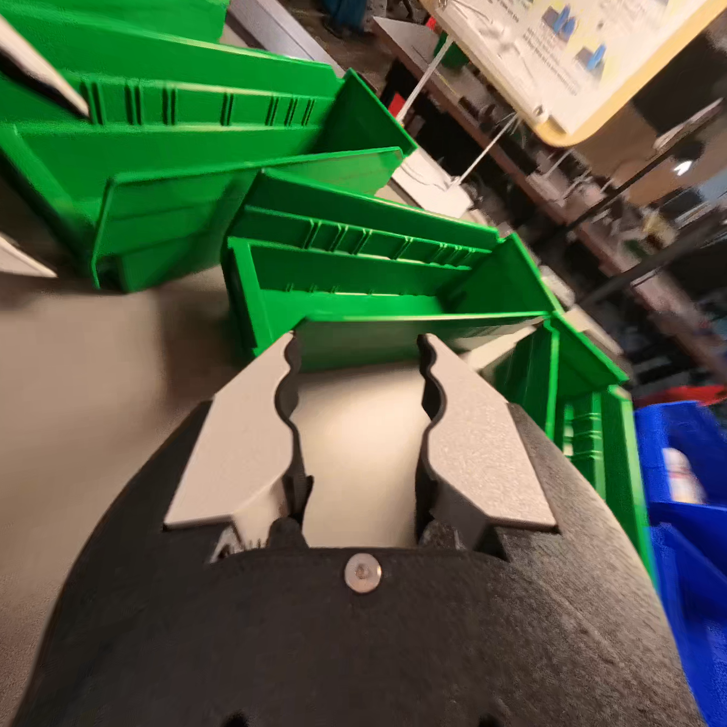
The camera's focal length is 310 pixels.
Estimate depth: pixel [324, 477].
8.8 in
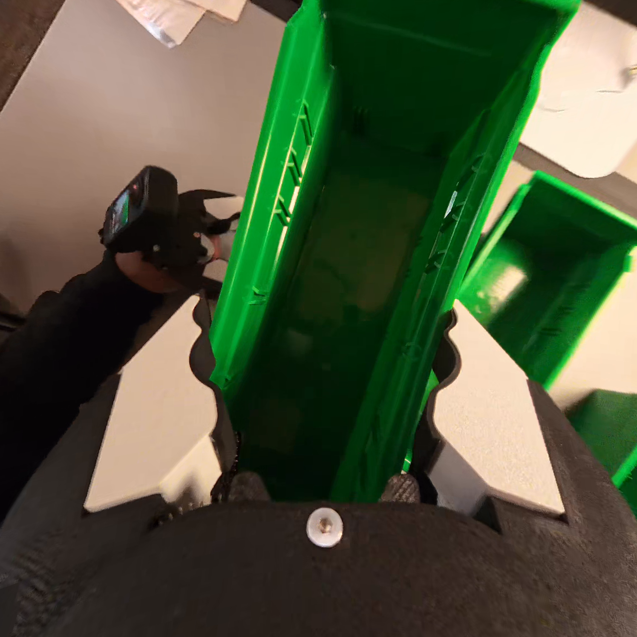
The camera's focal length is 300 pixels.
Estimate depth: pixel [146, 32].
17.7 in
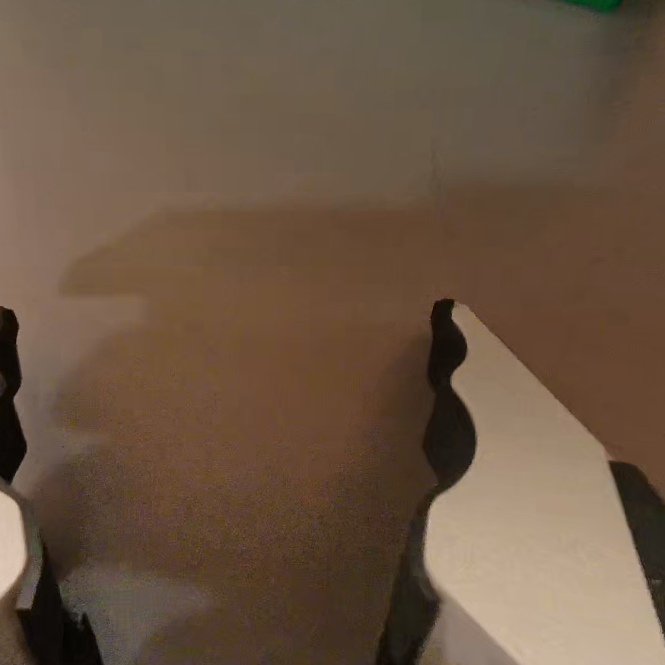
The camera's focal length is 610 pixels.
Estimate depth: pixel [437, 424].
4.4 in
